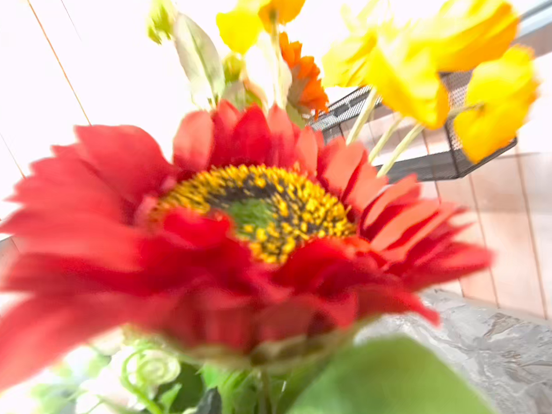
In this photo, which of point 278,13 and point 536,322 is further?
point 536,322

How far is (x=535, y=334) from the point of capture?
1.317 feet

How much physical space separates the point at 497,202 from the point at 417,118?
44.3cm

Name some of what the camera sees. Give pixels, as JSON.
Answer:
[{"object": "red flower", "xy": [249, 225]}]

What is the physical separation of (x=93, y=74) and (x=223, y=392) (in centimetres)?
71.4

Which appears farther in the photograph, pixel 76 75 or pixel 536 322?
pixel 76 75

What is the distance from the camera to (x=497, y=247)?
479 millimetres

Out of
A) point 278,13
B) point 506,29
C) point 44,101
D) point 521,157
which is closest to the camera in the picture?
point 506,29

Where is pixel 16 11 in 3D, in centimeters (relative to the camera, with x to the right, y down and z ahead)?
(-47.3, -33.3, 59.8)

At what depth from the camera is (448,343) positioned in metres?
0.450

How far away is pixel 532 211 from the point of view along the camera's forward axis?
41.7 cm

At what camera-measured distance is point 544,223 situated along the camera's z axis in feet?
1.334

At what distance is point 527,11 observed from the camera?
320mm

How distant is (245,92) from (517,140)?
1.348 feet

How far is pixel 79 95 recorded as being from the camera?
0.626 meters

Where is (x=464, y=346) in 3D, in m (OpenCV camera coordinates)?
(0.282, 0.196, 0.433)

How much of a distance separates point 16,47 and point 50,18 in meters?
0.080

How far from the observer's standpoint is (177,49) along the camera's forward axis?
0.183m
